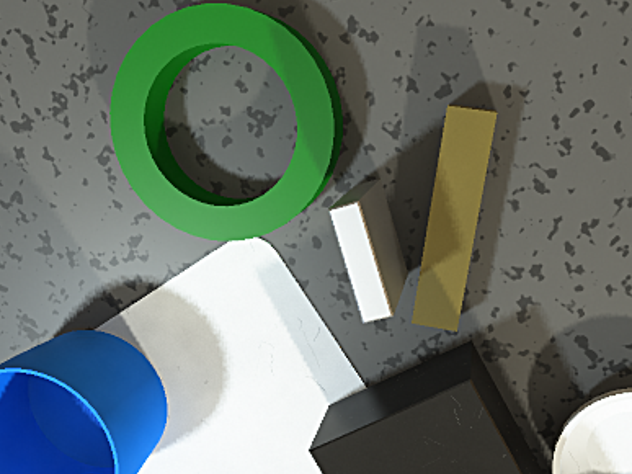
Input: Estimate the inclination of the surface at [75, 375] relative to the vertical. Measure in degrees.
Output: 1
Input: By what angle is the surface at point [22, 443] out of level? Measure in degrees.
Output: 86
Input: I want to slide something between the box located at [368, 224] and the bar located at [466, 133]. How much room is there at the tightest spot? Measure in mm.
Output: 6
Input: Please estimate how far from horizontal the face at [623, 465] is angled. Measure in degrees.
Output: 0
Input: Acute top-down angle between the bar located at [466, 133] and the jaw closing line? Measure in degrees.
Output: 83
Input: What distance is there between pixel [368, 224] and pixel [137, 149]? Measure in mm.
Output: 129
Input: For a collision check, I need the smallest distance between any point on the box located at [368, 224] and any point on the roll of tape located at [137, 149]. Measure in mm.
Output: 13
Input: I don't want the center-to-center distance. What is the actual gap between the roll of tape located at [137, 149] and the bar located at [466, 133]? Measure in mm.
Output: 49
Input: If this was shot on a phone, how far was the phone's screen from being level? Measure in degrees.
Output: 17
